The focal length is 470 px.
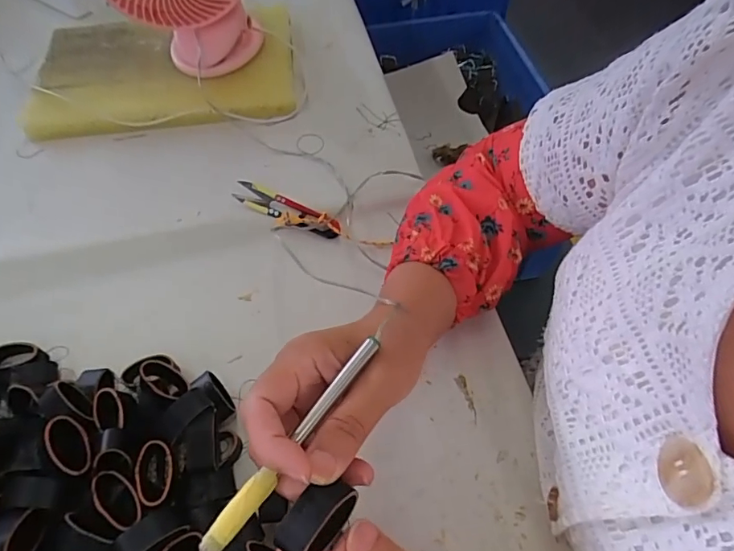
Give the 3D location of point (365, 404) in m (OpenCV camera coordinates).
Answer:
(-0.001, 0.065, 0.233)

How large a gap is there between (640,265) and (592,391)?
0.07 m

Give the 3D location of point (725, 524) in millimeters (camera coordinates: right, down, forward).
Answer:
(150, 104, 194)

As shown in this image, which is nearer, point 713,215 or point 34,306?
point 713,215

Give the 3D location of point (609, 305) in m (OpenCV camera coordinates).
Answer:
(0.130, 0.016, 0.251)

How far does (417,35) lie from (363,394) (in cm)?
129.8

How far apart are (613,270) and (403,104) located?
1.13m

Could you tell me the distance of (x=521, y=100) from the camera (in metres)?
1.20

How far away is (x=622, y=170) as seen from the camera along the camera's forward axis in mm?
267

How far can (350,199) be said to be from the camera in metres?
0.44

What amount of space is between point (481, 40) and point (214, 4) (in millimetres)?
1049

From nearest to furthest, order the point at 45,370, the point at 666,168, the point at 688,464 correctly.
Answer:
the point at 688,464 < the point at 666,168 < the point at 45,370

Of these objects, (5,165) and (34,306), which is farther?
(5,165)

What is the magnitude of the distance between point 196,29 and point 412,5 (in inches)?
38.22

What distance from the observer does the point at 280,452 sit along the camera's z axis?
8.21 inches

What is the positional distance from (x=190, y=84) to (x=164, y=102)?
36 mm

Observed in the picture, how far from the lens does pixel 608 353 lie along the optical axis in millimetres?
247

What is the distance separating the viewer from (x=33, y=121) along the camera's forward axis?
494 mm

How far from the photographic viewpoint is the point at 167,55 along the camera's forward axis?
542 mm

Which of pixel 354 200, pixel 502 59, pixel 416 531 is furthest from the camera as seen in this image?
pixel 502 59

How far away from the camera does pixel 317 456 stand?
22.2 cm

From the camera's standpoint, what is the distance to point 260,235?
1.422ft

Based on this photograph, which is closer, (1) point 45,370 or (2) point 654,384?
(2) point 654,384
